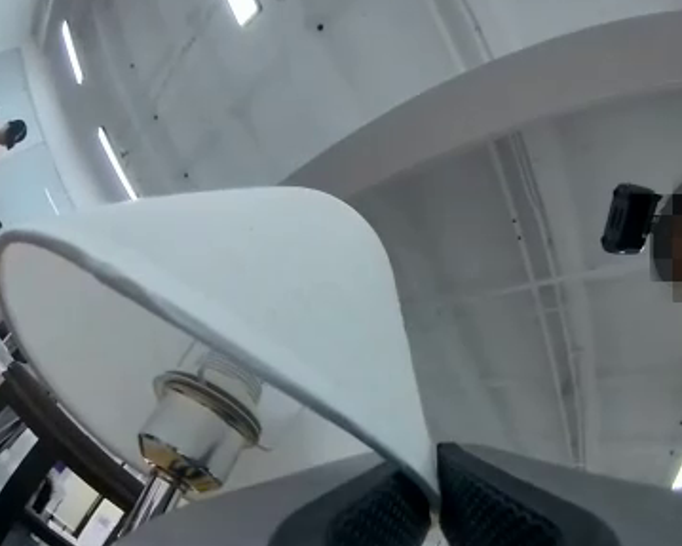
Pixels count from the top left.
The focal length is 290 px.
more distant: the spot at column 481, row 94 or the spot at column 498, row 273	the spot at column 498, row 273
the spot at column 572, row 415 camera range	2.45 m
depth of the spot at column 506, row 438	3.52 m
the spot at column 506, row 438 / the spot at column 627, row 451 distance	1.90 m
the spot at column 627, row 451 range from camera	2.22 m
